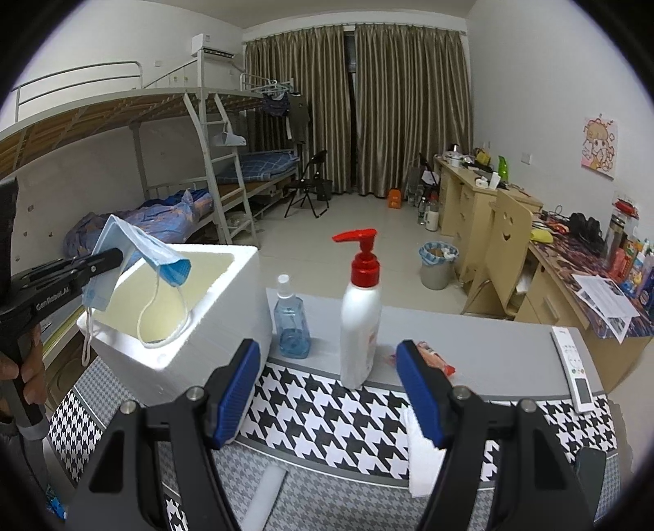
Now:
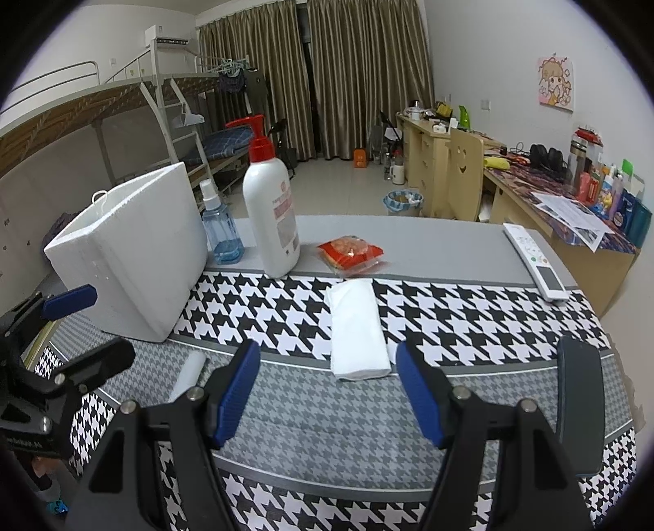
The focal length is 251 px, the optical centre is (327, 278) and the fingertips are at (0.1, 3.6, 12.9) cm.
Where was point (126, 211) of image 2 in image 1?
[199, 333]
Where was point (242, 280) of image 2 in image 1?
[314, 384]
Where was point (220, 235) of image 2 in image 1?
[288, 324]
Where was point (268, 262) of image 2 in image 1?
[349, 377]
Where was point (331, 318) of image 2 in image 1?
[408, 440]
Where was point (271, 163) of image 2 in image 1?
[374, 290]
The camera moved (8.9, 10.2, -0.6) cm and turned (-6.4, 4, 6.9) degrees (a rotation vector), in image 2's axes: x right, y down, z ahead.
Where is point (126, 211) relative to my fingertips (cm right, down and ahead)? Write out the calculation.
Match in image 1: (199, 333)
Lens distortion: too large to triangulate
Depth ≈ 18.1 cm
Right of the camera ≈ -19.8 cm
Down from the camera ≈ -6.6 cm
From the fingertips = (right, down, depth) − fingertips = (-19.8, -6.6, 18.1) − (0.1, 3.6, 12.9) = (-19.9, -10.2, 5.2) cm
Between the fingers? no
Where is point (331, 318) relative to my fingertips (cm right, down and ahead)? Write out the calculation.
Match in image 1: (408, 440)
Lens distortion: too large to triangulate
Depth ≈ 26.2 cm
Right of the camera = (x − centre x) × depth ÷ focal length = (331 − 327) × 26.2 ÷ 251 = 0.4 cm
Down from the camera = (y − centre y) × depth ÷ focal length = (318 − 278) × 26.2 ÷ 251 = 4.2 cm
From the fingertips = (right, down, depth) − fingertips = (0.4, 4.2, 26.2) − (0.1, 3.6, 12.9) = (0.3, 0.6, 13.3) cm
Between the fingers? no
